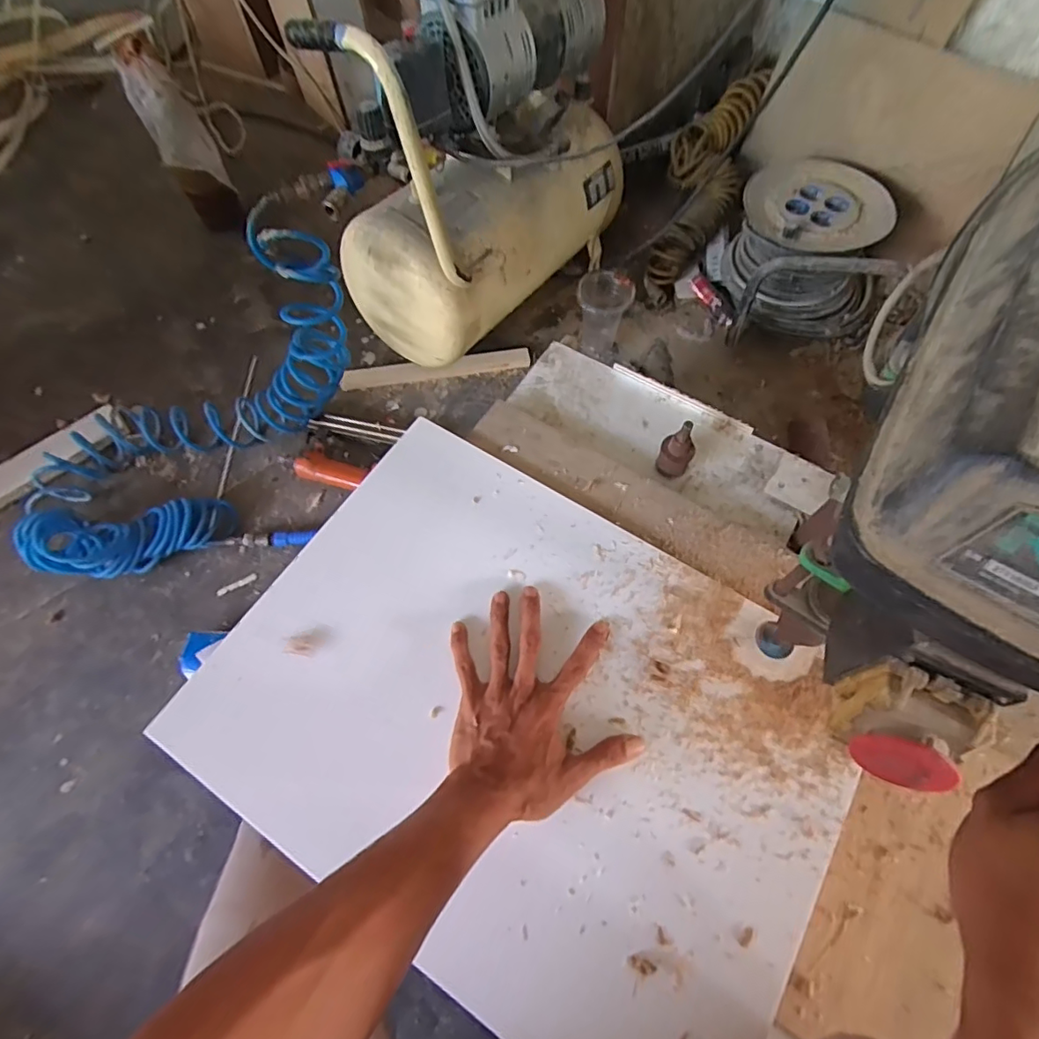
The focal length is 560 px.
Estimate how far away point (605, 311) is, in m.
0.885
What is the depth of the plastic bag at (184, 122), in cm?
97.5
